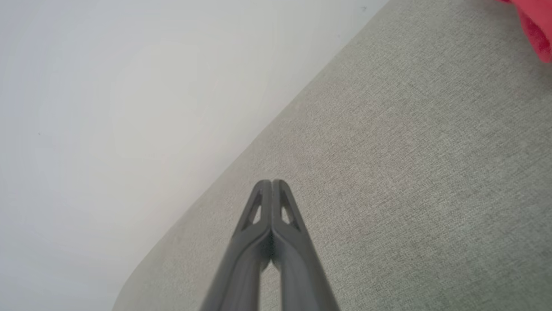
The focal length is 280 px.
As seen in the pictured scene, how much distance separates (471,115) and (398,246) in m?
0.096

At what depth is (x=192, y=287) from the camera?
342 millimetres

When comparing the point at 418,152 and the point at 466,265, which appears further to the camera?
the point at 418,152

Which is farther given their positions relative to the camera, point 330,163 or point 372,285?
point 330,163

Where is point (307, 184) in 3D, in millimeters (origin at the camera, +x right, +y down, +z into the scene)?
(30, 27, 265)

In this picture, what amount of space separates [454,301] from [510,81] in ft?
0.441

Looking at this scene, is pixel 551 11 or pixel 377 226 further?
pixel 377 226

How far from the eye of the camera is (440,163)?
18.0 cm

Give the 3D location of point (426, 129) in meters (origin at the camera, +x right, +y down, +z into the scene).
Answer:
(0.107, -0.019, 0.199)

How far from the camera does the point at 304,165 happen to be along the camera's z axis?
0.284 metres

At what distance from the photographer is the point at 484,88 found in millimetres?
181

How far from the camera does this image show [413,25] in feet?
0.904

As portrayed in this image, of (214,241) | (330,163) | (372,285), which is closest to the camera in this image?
(372,285)

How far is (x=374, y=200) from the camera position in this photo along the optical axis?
204mm

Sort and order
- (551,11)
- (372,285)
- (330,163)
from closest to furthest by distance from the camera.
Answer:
(551,11), (372,285), (330,163)

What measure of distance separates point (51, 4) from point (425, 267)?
1.746ft

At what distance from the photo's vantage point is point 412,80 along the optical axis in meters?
0.233

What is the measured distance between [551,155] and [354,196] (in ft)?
0.380

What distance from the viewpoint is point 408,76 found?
24.0cm

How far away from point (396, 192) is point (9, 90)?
0.575 metres

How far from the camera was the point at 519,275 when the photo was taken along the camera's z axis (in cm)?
13.0

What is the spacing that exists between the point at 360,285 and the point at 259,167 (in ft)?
0.676

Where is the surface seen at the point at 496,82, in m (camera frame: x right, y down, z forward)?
(0.142, -0.047, 0.177)
